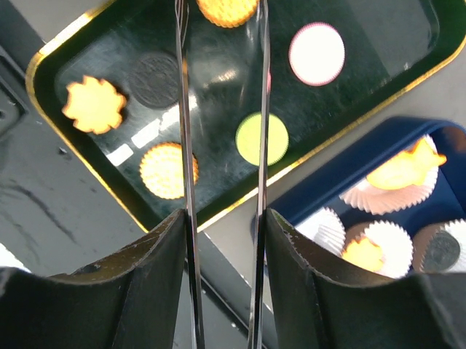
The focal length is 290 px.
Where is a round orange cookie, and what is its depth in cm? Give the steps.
Position in the image: (161, 169)
Endpoints: (160, 144), (163, 198)
Size in pixels = sqrt((163 - 160)^2 + (198 - 144)^2) = 54 px
Actual size: about 4.7 cm
Depth = focal length * actual size / size in pixels = 290 * 4.7 / 54 = 25.2 cm
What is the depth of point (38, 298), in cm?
3.7
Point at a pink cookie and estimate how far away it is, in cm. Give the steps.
Position in the image: (317, 46)
Endpoints: (317, 22), (317, 85)
Size in pixels = 85 - 22 = 63 px
Actual size: about 4.8 cm
Depth = focal length * actual size / size in pixels = 290 * 4.8 / 63 = 22.1 cm
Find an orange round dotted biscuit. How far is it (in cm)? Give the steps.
Position in the image: (227, 14)
Endpoints: (202, 13), (253, 13)
Size in pixels = 253 - 202 = 51 px
Actual size: about 3.9 cm
Depth = focal length * actual size / size in pixels = 290 * 3.9 / 51 = 22.2 cm
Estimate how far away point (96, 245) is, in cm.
26.8
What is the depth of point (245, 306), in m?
0.318
